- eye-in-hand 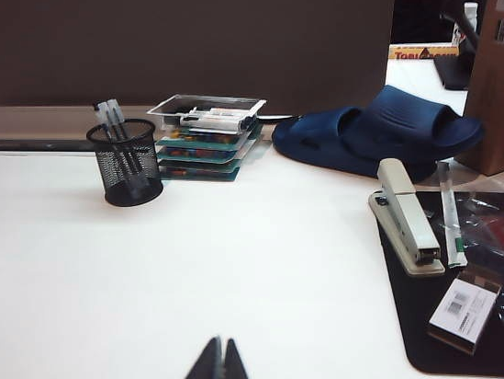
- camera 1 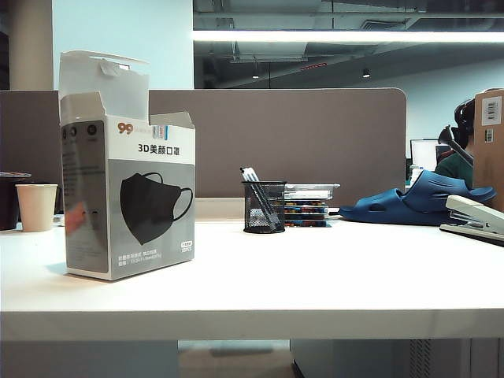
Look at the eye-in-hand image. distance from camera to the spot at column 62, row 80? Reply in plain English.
33.7 inches or so.
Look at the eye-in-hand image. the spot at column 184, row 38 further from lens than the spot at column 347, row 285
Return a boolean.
True
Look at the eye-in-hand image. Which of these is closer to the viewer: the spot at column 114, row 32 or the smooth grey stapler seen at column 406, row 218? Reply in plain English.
The smooth grey stapler seen at column 406, row 218 is closer.
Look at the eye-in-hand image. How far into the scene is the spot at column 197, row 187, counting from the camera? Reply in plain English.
Somewhere near 24.9 inches.
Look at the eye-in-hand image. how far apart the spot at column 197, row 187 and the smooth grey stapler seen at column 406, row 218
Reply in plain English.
I'd say 12.3 inches.
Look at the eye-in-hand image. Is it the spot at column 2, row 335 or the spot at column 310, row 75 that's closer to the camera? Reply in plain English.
The spot at column 2, row 335 is closest.
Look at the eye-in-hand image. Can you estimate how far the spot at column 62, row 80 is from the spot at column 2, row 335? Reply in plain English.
About 23.5 inches, straight-line.
